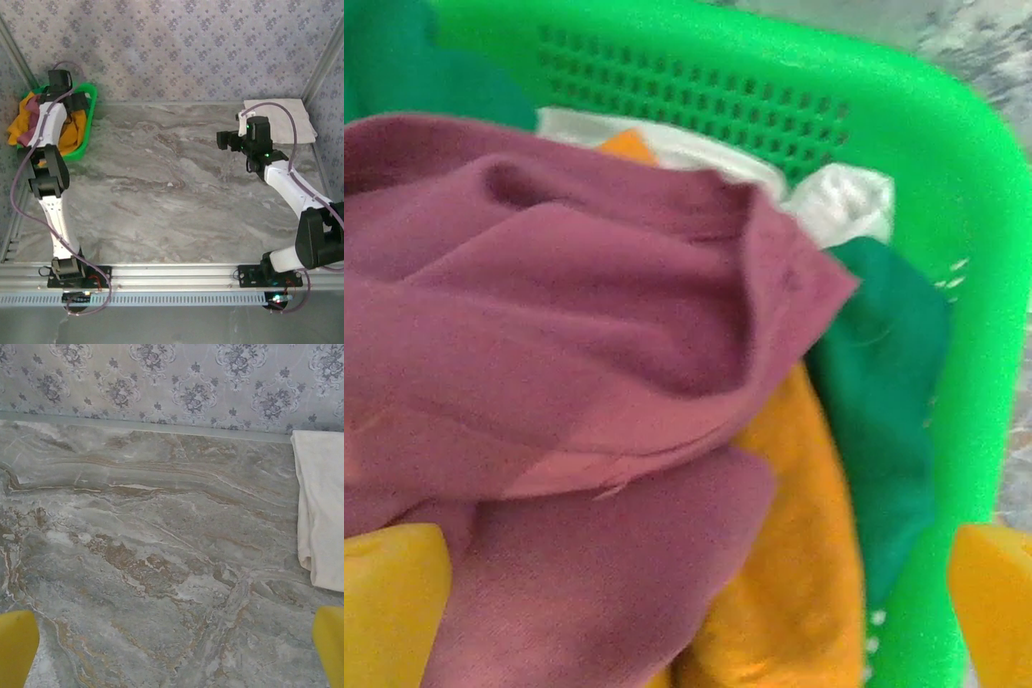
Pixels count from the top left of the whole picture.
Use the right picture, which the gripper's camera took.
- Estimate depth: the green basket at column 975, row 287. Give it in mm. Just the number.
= 174
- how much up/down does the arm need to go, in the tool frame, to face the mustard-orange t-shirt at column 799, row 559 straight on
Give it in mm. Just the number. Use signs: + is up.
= -39
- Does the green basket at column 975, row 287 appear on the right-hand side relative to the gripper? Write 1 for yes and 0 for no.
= 1
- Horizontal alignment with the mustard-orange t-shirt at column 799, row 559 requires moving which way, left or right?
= right
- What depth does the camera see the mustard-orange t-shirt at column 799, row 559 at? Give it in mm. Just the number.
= 143
